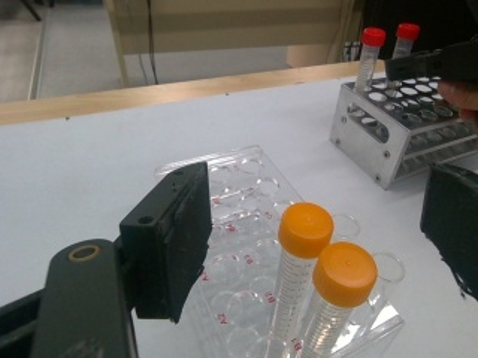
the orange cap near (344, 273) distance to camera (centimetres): 10.9
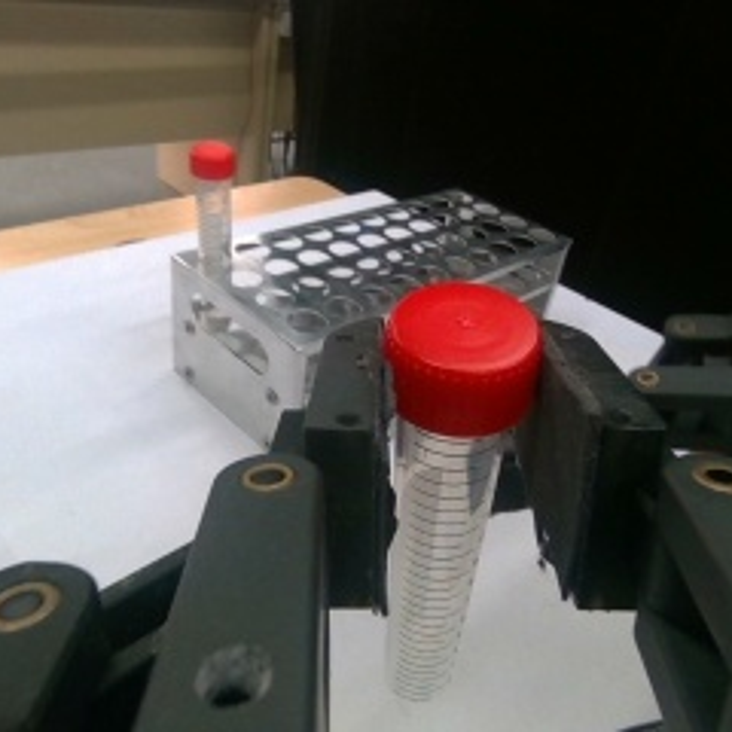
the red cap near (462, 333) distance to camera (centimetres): 10.0
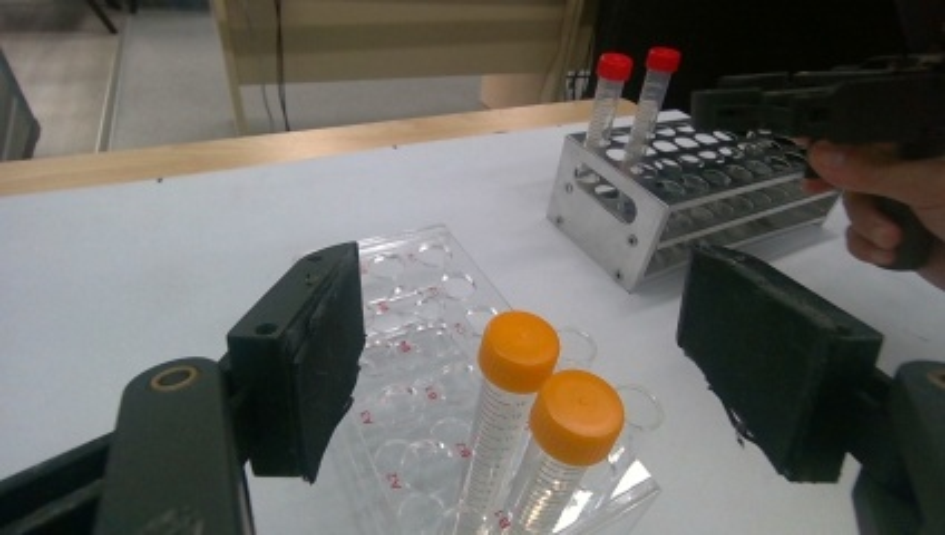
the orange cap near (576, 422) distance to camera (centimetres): 11.0
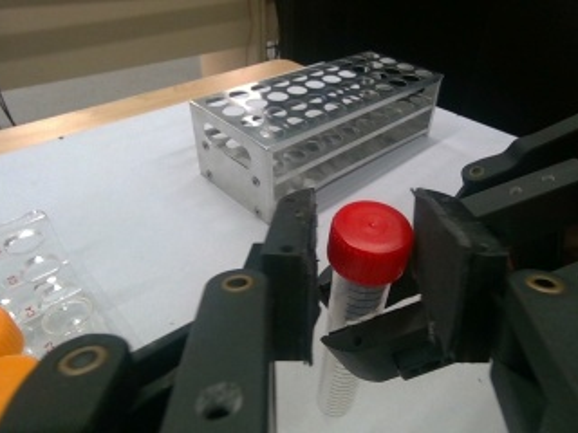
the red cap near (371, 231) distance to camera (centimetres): 9.9
